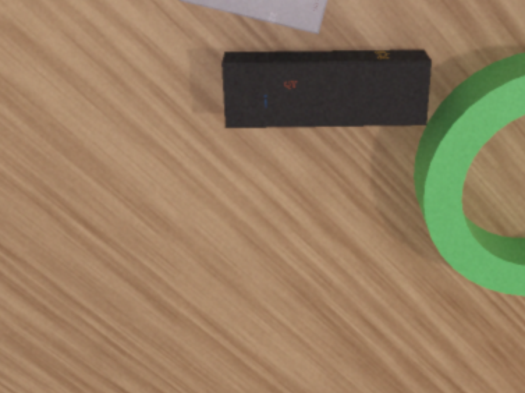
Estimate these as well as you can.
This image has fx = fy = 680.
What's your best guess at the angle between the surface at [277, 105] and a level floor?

About 0°

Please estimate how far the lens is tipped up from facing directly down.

About 28°

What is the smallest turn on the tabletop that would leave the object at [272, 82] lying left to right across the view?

About 2°

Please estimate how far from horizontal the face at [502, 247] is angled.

About 90°

